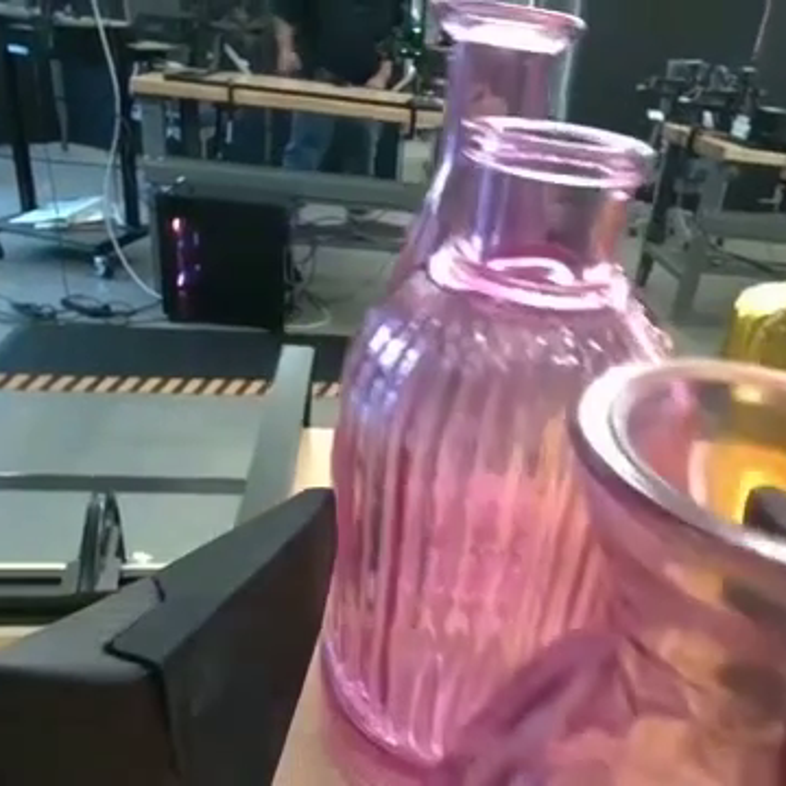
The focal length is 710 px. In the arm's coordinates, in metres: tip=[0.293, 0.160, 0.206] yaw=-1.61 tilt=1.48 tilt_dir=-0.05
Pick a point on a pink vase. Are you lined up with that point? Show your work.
Pink vase: pixel (739, 590)
Spot straight below the gripper: (547, 522)
Offset right in the picture ≈ 0.009 m
Offset up in the picture ≈ -0.042 m
Picture right, in the arm's axes = (cos(yaw), sin(yaw)) = (cos(-1.61), sin(-1.61)) = (-0.039, -0.999)
Picture up, in the arm's axes = (-sin(yaw), cos(yaw)) = (0.999, -0.039)
Move = offset right × picture right + offset up × picture up = 0.009 × (-0.039, -0.999) + (-0.042) × (0.999, -0.039) = (-0.042, -0.007) m
New position = tip + move = (0.293, 0.160) + (-0.042, -0.007) = (0.251, 0.153) m
Length of the move = √((-0.042)² + (-0.007)²) = 0.043 m
Lined up (within 0.02 m)? 0.043 ≥ 0.02, so no
